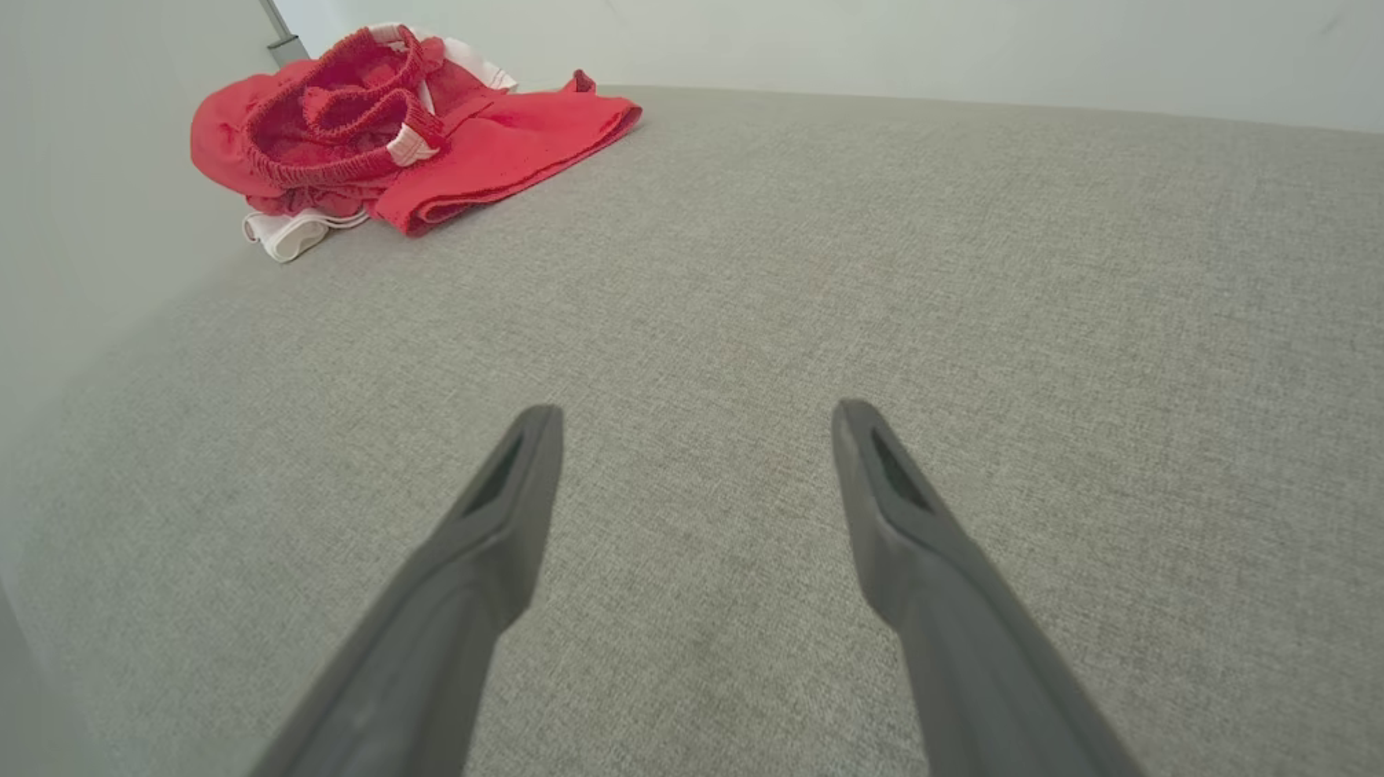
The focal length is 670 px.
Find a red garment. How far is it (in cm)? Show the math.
Position in the image: (369, 128)
Edge pixels: (204, 100), (582, 157)
Span in pixels = sqrt((582 - 204)^2 + (157 - 100)^2) = 382 px
True span: about 23.4 cm
Depth = focal length * true span / span in pixels = 670 * 23.4 / 382 = 41.0 cm
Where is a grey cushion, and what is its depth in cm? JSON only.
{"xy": [1212, 337], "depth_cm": 19.6}
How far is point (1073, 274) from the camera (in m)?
0.229
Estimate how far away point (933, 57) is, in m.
0.533
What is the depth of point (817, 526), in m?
0.183
